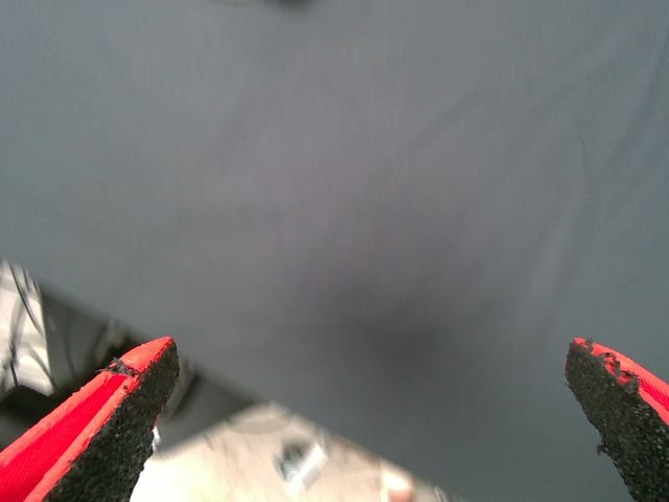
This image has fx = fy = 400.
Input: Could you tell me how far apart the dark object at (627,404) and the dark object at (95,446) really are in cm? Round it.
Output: Around 10 cm, point to point.
